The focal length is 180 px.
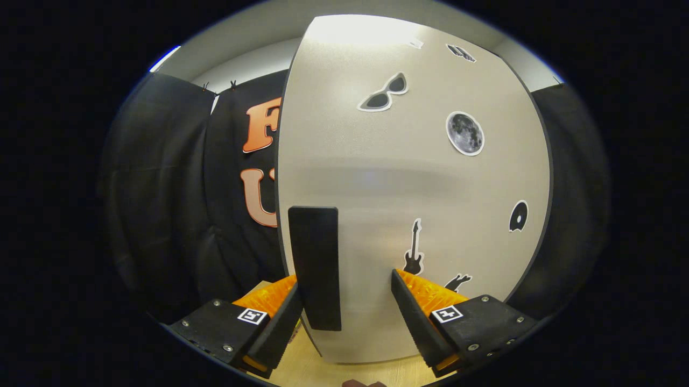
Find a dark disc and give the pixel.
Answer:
(518, 216)

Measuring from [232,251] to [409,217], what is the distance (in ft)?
2.541

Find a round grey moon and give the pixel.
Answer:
[464, 133]

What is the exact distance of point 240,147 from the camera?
556 mm

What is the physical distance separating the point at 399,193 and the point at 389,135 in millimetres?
52

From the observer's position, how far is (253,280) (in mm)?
622

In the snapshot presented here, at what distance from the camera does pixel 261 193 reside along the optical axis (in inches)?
22.60

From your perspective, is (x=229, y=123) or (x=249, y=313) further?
(x=229, y=123)

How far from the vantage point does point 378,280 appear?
0.140 meters

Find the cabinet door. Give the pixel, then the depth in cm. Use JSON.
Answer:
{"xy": [377, 183], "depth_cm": 12.8}

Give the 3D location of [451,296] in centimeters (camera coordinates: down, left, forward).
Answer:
(7.3, -6.7, 8.4)

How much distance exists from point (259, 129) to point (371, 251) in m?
0.633

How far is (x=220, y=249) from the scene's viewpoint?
2.003 ft

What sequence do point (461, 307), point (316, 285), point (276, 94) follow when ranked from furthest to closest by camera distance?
point (276, 94), point (316, 285), point (461, 307)

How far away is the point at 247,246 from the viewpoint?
611mm

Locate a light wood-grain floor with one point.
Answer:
[344, 371]

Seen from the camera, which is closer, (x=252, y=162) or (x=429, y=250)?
(x=429, y=250)

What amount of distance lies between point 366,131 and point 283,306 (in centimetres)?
15.0

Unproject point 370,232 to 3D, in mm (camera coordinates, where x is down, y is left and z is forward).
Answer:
(28, -16, 133)

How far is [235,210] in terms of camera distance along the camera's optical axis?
595 millimetres

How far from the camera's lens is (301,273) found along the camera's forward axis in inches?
4.47

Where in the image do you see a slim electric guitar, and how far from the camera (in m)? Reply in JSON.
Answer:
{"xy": [414, 248], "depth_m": 0.136}
